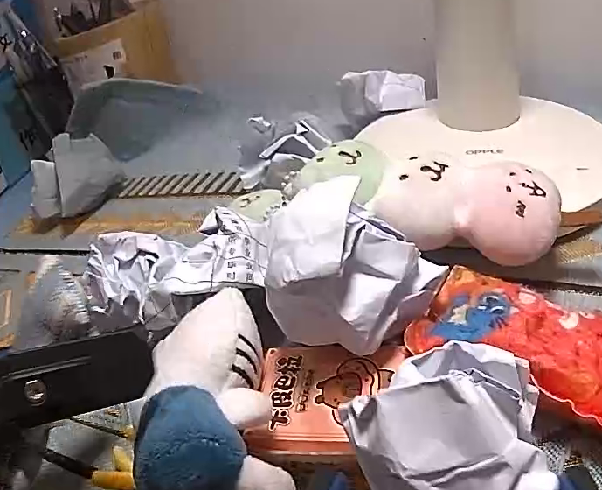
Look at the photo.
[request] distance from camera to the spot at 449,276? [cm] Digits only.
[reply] 21
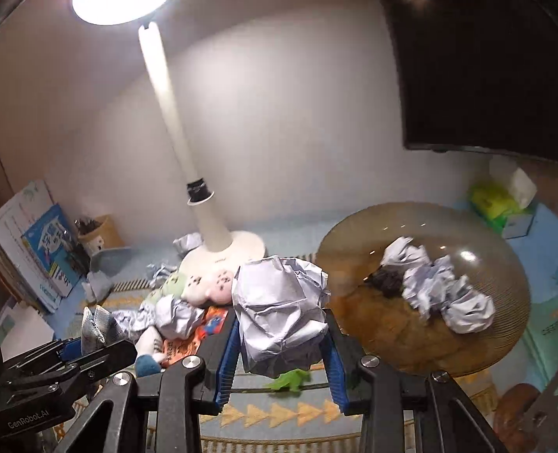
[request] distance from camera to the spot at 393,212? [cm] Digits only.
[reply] 34
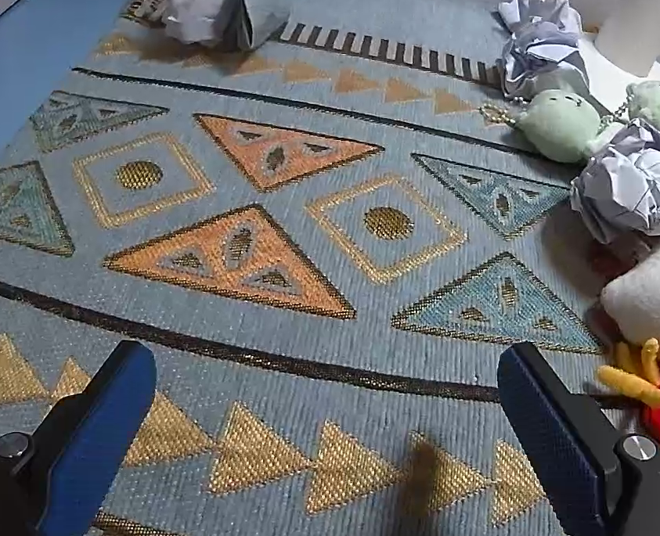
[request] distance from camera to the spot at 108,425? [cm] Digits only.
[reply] 9
